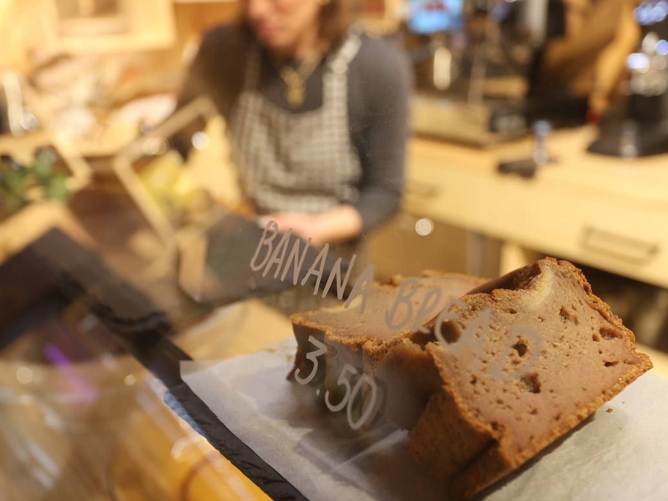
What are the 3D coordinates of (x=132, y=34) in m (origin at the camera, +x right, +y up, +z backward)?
(-0.33, 0.35, -1.00)

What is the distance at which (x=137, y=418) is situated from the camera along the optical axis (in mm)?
813

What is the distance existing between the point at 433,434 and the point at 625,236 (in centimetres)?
91

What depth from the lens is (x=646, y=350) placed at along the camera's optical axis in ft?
1.36

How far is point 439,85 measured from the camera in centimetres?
184

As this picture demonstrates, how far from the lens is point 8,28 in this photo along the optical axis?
1.10m

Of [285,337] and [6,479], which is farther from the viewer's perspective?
[6,479]

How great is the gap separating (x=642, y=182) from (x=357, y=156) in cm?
100

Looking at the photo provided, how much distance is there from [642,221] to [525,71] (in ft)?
2.92

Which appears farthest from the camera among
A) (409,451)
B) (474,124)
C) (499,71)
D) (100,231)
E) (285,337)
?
(499,71)

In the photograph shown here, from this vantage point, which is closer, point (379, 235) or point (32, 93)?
point (379, 235)

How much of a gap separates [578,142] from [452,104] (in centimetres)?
35

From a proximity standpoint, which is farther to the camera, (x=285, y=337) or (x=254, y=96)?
(x=254, y=96)

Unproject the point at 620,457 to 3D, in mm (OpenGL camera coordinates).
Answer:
(170, -123, -363)

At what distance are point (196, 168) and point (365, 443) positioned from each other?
78 cm

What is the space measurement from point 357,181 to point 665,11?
53.0 inches

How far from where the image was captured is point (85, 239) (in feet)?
3.02

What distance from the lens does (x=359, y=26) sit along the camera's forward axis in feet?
3.40

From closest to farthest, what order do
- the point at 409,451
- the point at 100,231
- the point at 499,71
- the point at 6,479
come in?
the point at 409,451 → the point at 6,479 → the point at 100,231 → the point at 499,71

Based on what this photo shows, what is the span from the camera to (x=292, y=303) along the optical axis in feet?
1.60

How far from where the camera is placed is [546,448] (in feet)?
1.22

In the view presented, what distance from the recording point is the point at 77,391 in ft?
2.91

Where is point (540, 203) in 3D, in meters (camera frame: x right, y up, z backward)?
(0.44, 0.10, -1.32)
